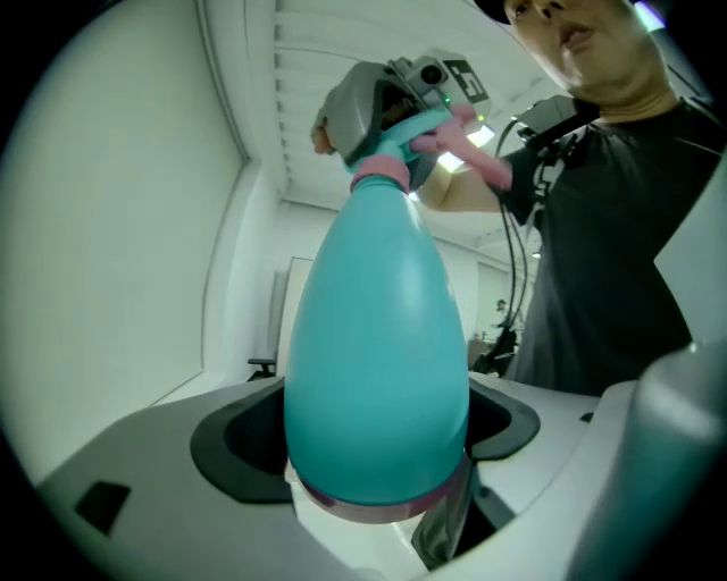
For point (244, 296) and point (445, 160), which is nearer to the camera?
point (445, 160)

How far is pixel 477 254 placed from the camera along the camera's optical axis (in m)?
3.50

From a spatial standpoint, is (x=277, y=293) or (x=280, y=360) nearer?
(x=280, y=360)

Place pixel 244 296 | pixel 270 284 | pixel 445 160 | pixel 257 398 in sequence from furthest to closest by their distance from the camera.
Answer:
pixel 270 284 → pixel 244 296 → pixel 445 160 → pixel 257 398

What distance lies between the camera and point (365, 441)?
0.162ft

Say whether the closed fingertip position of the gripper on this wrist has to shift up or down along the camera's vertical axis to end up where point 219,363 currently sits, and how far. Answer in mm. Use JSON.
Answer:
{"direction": "down", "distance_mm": 643}

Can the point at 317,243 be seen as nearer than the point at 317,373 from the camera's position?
No

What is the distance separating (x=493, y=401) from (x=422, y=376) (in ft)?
0.12

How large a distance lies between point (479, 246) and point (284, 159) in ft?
12.61

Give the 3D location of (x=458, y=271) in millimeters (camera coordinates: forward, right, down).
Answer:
(3261, 1784, -394)

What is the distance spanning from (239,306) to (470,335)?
3.97 meters

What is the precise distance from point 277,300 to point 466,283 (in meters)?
3.50

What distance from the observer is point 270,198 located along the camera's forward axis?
1997 mm

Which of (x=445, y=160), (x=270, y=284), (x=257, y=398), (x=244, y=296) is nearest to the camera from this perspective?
(x=257, y=398)

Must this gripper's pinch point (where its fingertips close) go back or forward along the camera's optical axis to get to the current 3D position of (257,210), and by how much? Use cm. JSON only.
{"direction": "forward", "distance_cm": 157.8}

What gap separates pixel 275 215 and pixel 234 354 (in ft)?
6.74

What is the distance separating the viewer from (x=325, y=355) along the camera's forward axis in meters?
0.06

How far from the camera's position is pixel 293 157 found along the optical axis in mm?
1816

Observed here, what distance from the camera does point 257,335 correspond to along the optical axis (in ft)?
7.24

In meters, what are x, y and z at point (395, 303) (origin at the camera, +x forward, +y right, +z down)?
(0.063, 0.009, 0.005)

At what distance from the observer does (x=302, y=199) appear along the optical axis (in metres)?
2.49

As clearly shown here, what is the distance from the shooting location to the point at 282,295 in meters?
2.38

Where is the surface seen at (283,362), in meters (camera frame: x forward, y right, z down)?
(1.779, -1.002, 0.827)

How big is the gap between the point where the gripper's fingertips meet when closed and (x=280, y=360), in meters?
2.10

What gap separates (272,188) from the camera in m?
1.96

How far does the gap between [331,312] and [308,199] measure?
3040 mm

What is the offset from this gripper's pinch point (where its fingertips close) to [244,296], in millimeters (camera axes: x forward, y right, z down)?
(1628, -1464, 12)
